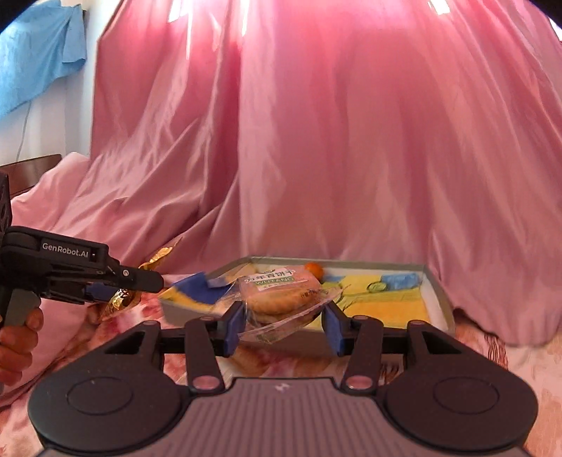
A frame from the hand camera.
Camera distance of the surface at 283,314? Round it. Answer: 13 cm
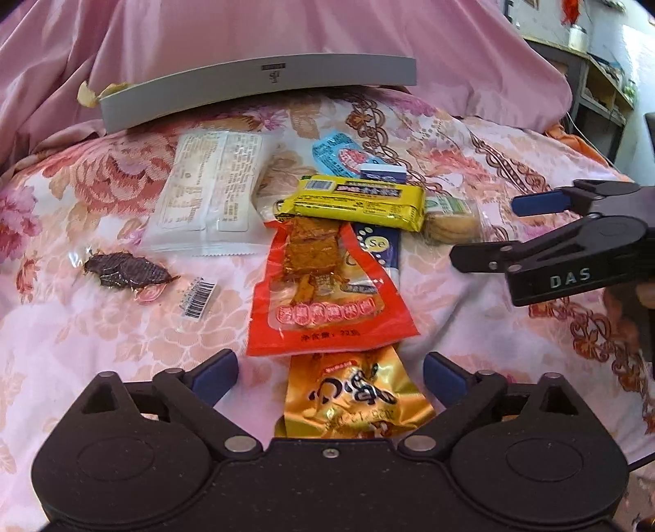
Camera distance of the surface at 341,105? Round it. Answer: 30 cm
